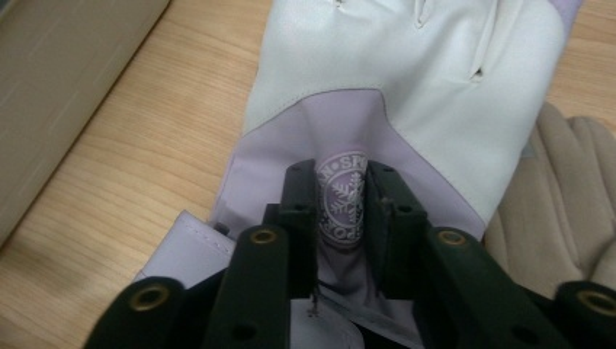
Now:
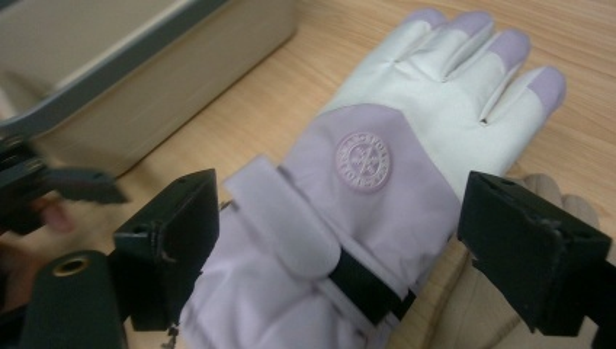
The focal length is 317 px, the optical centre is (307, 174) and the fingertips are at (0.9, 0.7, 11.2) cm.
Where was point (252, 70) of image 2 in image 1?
[132, 61]
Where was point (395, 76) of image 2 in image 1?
[349, 28]
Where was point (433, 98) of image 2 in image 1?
[411, 53]
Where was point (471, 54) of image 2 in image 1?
out of view
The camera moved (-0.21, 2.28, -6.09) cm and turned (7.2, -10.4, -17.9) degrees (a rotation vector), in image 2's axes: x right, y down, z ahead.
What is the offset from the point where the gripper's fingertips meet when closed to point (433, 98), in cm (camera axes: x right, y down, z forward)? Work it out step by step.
In image 1: (411, 53)
Lens distortion: small
Without the rotation = (411, 53) rotated by (-7.2, 10.4, 17.9) degrees = (503, 136)
Disparity in x = 503 - 433 = 70 px
Pixels from centre = 503 - 307 = 196 px
Depth = (focal length × move right - pixels from centre × move ahead) / disparity = (317 × (-0.21) - 196 × (-6.09)) / 70 = (-66.57 - (-1193.64)) / 70 = 1127.07 / 70 = 16.1 cm
Right of the camera = (x - centre x) × depth / focal length = (433 - 307) × 16.1 / 317 = 6.4 cm
Down from the camera = (y - centre y) × depth / focal length = (98 - 174) × 16.1 / 317 = -3.9 cm
From the fingertips = (right, down, depth) - fingertips = (6.4, -3.9, 16.1) - (0.9, 0.7, 11.2) = (5.5, -4.6, 4.9) cm
If I closed now, would that point be between the fingertips? no
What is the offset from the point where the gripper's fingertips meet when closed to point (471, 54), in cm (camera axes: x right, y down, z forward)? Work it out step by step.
In image 1: out of view, so can't triangulate
Depth by eye ≈ 17.6 cm
Right of the camera = (x - centre x) × depth / focal length = (471 - 307) × 17.6 / 317 = 9.1 cm
Down from the camera = (y - centre y) × depth / focal length = (54 - 174) × 17.6 / 317 = -6.7 cm
From the fingertips = (right, down, depth) - fingertips = (9.1, -6.7, 17.6) - (0.9, 0.7, 11.2) = (8.2, -7.4, 6.4) cm
If I closed now, would that point be between the fingertips? no
